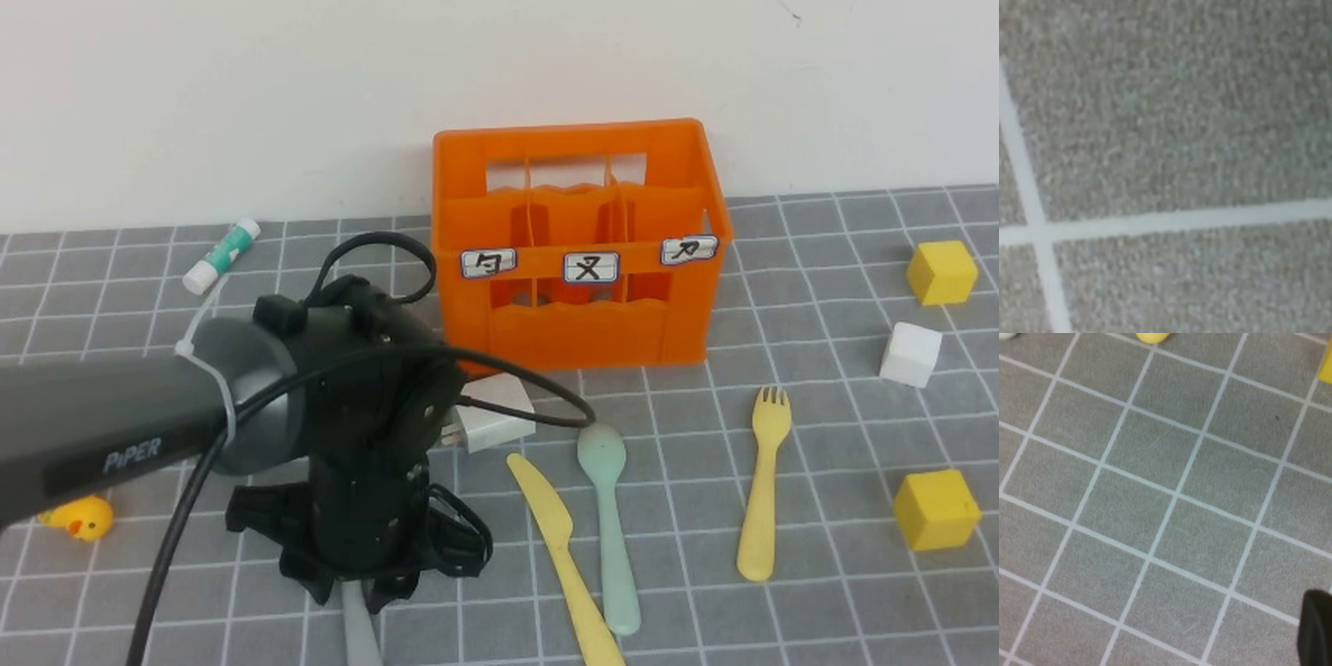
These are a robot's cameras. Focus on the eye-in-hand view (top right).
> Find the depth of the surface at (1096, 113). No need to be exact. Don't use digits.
One hundred thirty-three millimetres
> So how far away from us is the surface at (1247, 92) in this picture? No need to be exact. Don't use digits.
One hundred twenty-five millimetres
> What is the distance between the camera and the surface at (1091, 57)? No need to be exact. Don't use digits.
One hundred thirty millimetres
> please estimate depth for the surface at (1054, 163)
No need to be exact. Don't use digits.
One hundred thirty-seven millimetres
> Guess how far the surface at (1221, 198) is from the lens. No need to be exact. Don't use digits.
One hundred thirty-one millimetres
